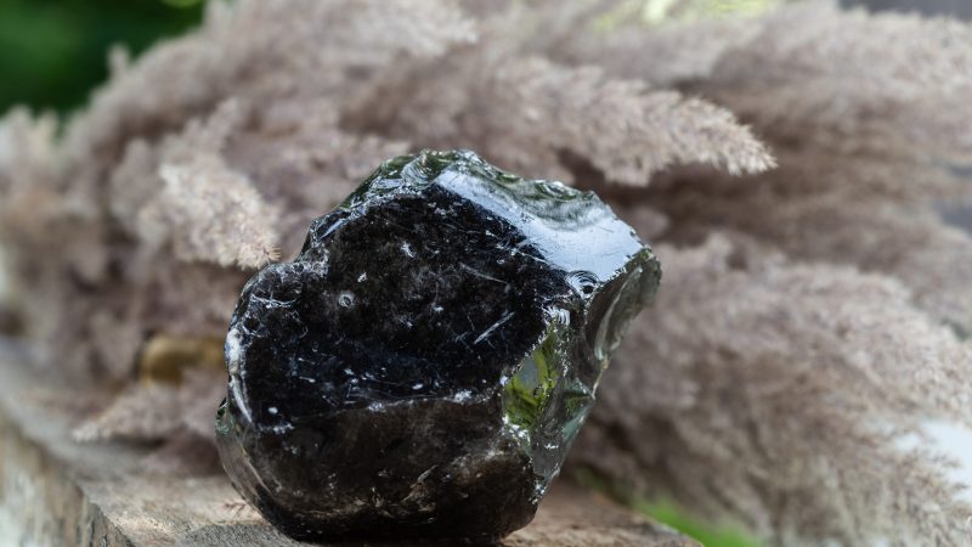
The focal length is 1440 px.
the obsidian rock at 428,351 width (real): 9.0 centimetres
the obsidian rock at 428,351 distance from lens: 27.9 centimetres
